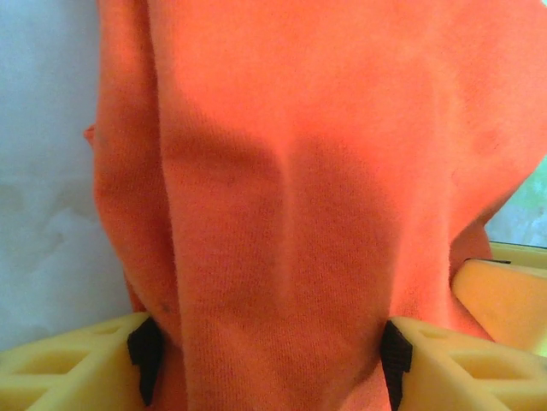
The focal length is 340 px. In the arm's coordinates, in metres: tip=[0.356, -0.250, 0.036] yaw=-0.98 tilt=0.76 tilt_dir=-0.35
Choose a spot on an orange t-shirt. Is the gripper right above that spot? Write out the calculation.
Orange t-shirt: at (306, 160)
Spot straight below the gripper: (270, 331)
Gap right in the image ~ 0.007 m
Gap up in the image ~ 0.047 m
Image right, in the arm's axes = (cos(yaw), sin(yaw)) = (cos(-0.98), sin(-0.98)) = (0.557, -0.830)
Image up, in the arm's axes = (-sin(yaw), cos(yaw)) = (0.830, 0.557)
Move = gap right * image right + gap up * image up = 0.007 * (0.557, -0.830) + 0.047 * (0.830, 0.557) = (0.043, 0.020) m
Goal = tip + move = (0.356, -0.250) + (0.043, 0.020) = (0.399, -0.230) m
Length of the move = sqrt(0.043**2 + 0.020**2) = 0.047 m
Lined up (within 0.02 m)? 0.047 >= 0.02, so no
